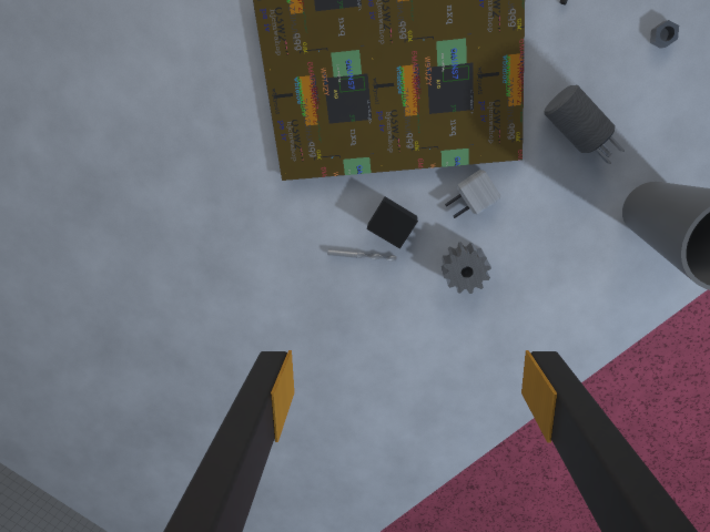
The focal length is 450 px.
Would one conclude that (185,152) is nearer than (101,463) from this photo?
Yes

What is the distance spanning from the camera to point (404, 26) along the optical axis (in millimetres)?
346

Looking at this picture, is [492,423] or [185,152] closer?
[185,152]

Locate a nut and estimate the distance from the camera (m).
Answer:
(671,33), 0.333 m

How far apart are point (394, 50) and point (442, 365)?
0.291 m

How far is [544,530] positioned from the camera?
144.7cm

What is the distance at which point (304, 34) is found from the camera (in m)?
0.355

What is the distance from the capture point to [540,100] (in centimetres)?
36.2

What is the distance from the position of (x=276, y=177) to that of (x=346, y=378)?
0.213 meters

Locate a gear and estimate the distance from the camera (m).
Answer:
(467, 274), 0.401 m

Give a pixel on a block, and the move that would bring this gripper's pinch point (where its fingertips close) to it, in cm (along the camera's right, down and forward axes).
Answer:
(392,222), offset (1.5, -7.1, 24.5)

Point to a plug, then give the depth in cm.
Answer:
(476, 193), 37.7 cm

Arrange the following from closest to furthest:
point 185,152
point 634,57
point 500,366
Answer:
point 634,57, point 185,152, point 500,366

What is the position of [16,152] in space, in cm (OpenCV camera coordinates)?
(-30.2, -10.2, 42.0)

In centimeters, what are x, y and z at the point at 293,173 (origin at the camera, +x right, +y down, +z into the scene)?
(-5.3, -7.9, 39.2)

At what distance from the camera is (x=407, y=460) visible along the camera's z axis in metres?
0.497

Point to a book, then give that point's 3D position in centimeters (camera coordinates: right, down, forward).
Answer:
(392, 83), at (3.0, -14.5, 36.0)

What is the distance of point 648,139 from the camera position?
36.3 cm

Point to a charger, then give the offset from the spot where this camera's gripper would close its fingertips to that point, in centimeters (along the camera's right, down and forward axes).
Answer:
(581,122), offset (15.4, -14.1, 19.2)

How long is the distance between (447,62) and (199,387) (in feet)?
1.303

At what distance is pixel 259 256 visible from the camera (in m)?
0.432

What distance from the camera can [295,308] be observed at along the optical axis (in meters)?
0.447

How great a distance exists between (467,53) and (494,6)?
0.037 m
